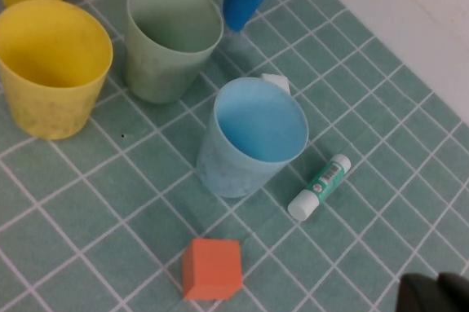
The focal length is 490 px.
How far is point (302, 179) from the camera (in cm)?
46.6
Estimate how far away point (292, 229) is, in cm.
43.7
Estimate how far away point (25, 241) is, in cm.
35.3
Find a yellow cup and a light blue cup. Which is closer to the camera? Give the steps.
Yellow cup: at (51, 48), depth ≈ 37.9 cm
Light blue cup: at (256, 134), depth ≈ 42.4 cm
Compare the depths: 37.9 < 42.4
Answer: yellow cup
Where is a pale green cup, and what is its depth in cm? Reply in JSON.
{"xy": [174, 30], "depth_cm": 44.0}
